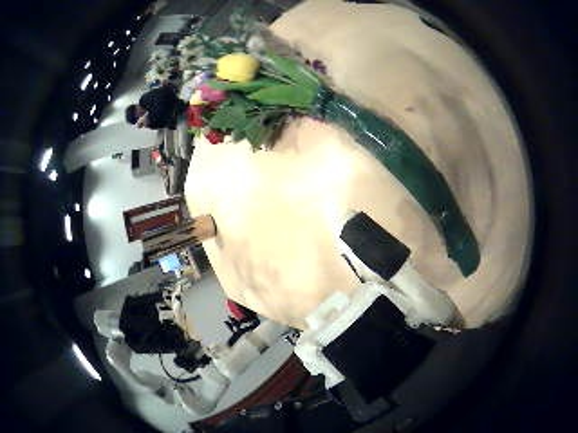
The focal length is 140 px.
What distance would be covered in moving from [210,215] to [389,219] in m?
0.611

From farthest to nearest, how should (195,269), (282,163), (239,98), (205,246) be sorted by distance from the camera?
(195,269), (205,246), (282,163), (239,98)

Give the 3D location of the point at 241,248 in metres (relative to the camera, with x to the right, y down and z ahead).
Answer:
(-0.147, 0.119, 0.438)

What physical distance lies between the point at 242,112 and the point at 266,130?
0.152 feet

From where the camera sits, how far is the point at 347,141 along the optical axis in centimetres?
16.1

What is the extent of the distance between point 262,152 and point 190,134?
5.494 feet

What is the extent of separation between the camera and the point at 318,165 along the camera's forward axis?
7.83 inches

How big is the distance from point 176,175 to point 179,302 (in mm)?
4536

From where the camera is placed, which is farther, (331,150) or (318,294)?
(318,294)

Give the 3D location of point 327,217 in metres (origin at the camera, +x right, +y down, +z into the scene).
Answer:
(0.070, 0.007, 0.213)

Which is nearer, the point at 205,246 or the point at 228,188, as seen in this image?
the point at 228,188

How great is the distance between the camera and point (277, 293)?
375 millimetres

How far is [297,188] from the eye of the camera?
0.776 ft

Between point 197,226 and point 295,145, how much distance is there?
49.0 cm

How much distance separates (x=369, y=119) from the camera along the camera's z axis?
0.101 m

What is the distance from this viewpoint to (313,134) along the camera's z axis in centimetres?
18.9

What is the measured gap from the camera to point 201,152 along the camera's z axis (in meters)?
0.481

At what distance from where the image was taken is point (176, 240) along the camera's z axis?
41.9 cm

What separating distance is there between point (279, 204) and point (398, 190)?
0.206 m

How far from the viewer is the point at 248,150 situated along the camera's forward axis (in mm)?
292

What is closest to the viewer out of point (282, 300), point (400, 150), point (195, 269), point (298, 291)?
point (400, 150)

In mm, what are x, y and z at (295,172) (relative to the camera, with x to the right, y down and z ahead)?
(18, -70, 230)
